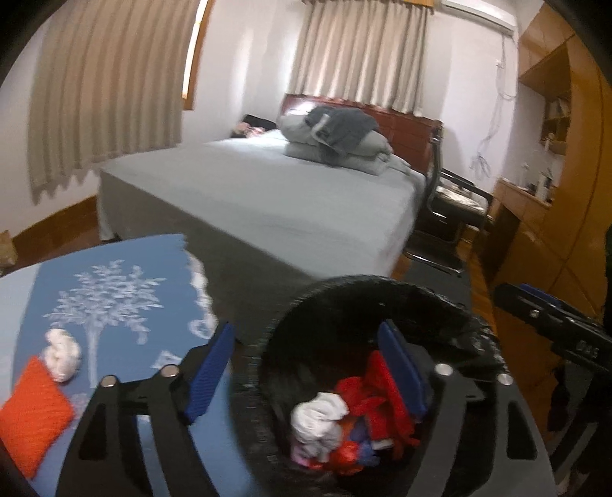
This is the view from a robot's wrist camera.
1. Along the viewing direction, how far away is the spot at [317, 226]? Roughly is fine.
About 22 in.
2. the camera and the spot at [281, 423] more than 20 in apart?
No.
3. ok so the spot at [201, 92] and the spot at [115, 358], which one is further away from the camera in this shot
The spot at [201, 92].
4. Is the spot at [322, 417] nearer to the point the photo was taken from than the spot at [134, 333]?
No.
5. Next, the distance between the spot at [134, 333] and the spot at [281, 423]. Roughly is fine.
About 8 in.
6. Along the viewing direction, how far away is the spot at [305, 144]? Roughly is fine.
About 55 in.
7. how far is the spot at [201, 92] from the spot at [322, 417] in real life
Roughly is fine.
About 105 in.
